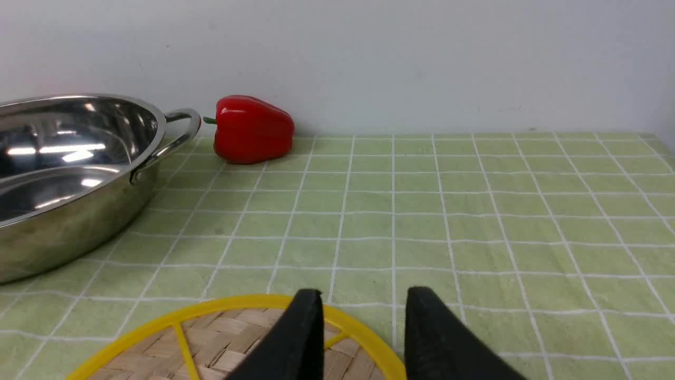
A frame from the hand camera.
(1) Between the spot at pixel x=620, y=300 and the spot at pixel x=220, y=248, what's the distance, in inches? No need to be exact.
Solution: 12
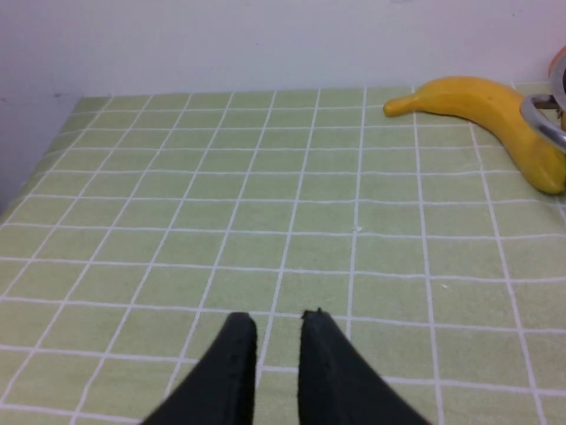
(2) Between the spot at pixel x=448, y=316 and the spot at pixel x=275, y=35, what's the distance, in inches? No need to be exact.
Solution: 14
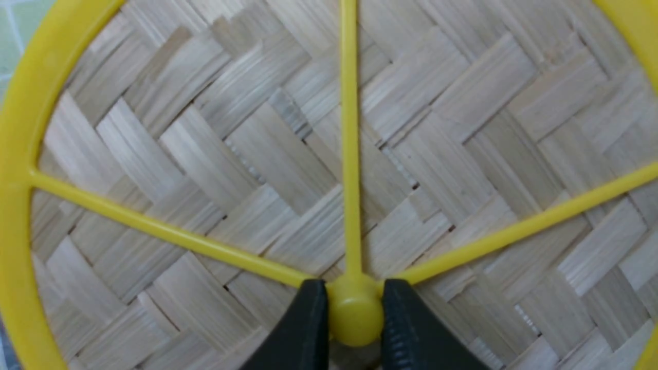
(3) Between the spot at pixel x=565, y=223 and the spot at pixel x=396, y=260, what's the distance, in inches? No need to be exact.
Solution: 2
